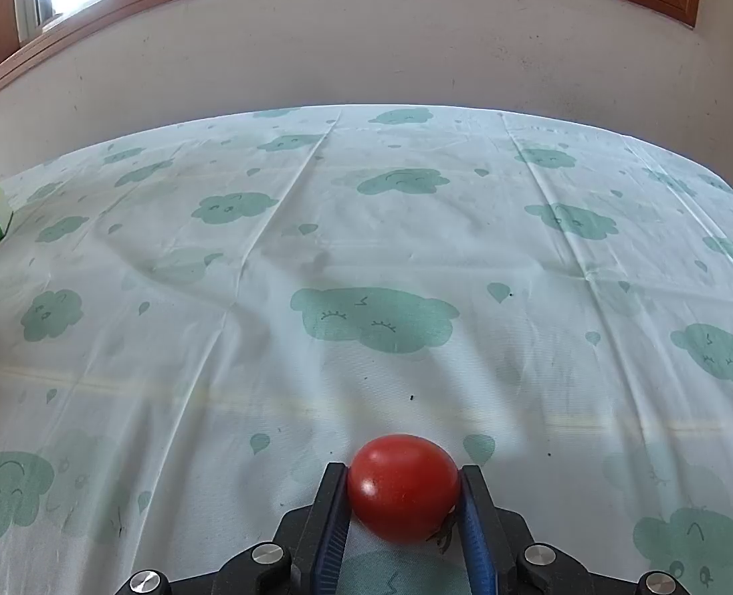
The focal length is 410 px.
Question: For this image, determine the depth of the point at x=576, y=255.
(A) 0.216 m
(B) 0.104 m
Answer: (A) 0.216 m

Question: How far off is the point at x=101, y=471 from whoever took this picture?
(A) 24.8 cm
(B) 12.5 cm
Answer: (B) 12.5 cm

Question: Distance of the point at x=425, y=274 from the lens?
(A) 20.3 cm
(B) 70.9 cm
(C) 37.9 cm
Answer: (A) 20.3 cm

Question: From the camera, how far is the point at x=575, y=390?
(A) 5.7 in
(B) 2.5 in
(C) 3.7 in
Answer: (A) 5.7 in

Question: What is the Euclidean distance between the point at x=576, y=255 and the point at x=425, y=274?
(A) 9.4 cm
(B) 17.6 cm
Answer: (A) 9.4 cm

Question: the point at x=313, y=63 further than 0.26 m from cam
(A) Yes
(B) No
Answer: (A) Yes

